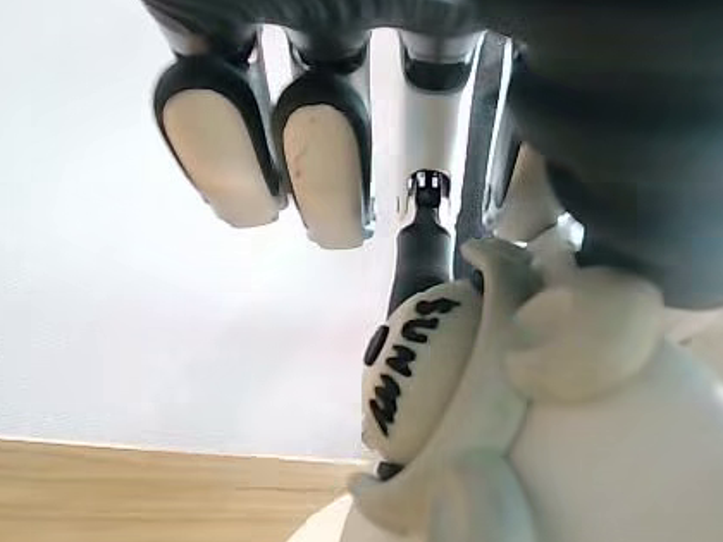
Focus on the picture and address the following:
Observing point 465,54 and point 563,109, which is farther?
point 465,54

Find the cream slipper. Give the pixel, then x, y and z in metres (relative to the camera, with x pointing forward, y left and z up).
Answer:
(637,541), at (0.055, -0.030, -0.029)

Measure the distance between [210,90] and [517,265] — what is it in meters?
0.055

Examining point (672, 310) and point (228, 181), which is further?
point (228, 181)

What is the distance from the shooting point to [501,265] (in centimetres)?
7.8

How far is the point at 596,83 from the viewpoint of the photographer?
2.11 inches

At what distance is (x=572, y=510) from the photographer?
2.37 inches

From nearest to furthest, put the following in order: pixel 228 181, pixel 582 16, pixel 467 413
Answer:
pixel 582 16
pixel 467 413
pixel 228 181

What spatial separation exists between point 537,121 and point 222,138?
0.054m

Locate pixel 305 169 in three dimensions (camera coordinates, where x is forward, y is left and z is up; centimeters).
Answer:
(9.5, 1.0, 1.9)

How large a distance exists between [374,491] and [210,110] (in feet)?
0.214

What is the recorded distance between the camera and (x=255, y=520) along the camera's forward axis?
5.64 inches

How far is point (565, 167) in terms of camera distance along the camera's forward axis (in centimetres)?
6.2

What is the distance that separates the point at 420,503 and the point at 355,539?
13 millimetres

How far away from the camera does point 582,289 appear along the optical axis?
0.217 ft

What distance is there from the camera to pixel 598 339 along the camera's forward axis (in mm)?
63

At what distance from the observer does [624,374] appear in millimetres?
61

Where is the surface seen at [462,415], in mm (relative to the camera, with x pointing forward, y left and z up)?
(72, -14, -20)
